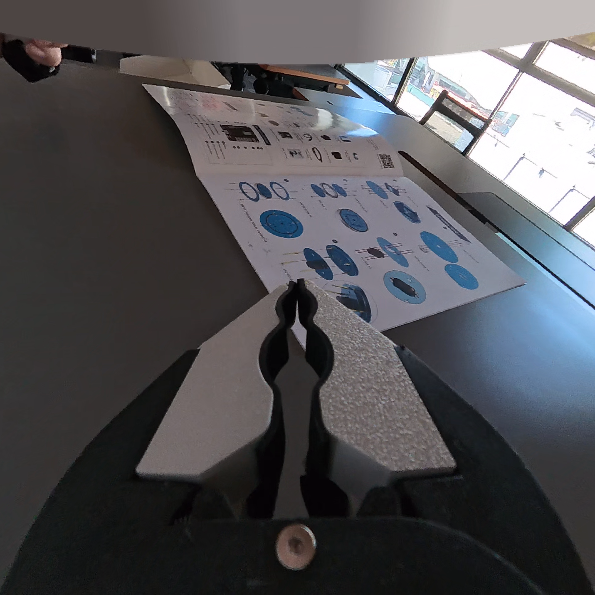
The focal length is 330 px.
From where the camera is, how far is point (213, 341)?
99 mm

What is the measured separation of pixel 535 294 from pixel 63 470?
1.347 ft

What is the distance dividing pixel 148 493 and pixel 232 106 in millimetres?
469

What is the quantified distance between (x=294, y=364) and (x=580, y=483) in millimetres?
191

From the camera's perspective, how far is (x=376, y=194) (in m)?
0.396

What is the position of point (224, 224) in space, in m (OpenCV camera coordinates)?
(-0.060, -0.059, 0.278)

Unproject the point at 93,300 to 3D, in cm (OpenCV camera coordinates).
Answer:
(-11.8, 0.2, 19.4)

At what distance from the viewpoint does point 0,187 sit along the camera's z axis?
0.234 metres

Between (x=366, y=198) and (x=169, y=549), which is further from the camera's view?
(x=366, y=198)

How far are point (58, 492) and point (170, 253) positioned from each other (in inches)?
7.62

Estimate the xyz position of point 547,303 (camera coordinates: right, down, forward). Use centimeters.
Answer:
(25.6, 0.7, 34.2)

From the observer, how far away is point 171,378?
8.5 centimetres

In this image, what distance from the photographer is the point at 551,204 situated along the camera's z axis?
3.038 metres

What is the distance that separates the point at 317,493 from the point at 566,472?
166mm

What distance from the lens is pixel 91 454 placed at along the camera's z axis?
0.218 ft

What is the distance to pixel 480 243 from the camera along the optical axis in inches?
15.44

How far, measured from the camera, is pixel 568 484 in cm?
19.6

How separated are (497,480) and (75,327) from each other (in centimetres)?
19.6

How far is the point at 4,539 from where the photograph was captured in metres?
0.115
